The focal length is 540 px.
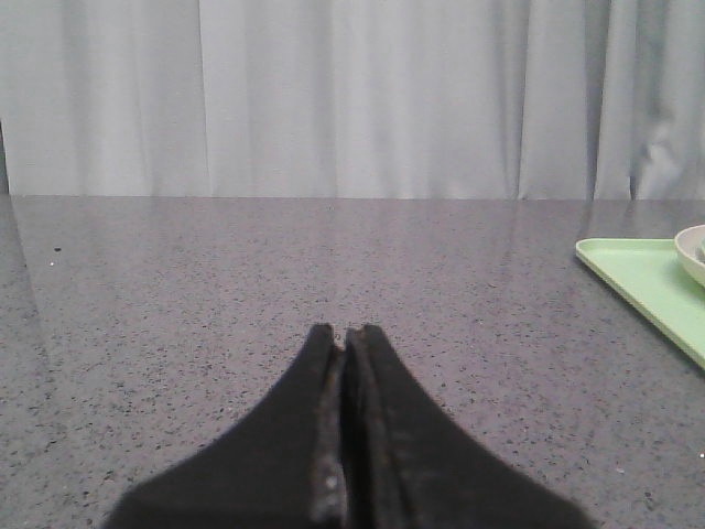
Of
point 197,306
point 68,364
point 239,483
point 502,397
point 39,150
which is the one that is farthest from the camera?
point 39,150

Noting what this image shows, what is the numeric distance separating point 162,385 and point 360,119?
519mm

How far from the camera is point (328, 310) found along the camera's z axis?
1.349 ft

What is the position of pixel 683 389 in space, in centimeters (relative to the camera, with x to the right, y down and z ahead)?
(18.8, 8.5, 31.0)

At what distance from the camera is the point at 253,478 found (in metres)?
0.062

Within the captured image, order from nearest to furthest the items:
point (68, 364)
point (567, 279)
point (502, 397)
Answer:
point (502, 397) → point (68, 364) → point (567, 279)

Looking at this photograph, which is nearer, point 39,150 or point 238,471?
point 238,471

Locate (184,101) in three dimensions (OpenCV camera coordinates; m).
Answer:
(-0.233, -0.191, 0.750)

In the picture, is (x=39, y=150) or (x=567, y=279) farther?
(x=39, y=150)

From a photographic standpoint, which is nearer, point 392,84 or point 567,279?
point 567,279

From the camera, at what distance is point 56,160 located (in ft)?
2.558

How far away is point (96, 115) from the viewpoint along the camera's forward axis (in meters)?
0.758

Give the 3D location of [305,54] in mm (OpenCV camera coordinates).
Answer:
(-64, -249, 729)

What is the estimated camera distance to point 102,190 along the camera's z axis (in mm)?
792

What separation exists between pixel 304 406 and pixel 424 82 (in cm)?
70.4

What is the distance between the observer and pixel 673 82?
731mm

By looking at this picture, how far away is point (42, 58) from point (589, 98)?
0.743 m

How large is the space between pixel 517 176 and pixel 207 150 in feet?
1.446

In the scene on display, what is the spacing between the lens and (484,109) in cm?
74.2

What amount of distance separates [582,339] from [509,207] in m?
0.384

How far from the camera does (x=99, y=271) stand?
493 mm

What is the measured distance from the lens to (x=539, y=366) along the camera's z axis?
334 millimetres
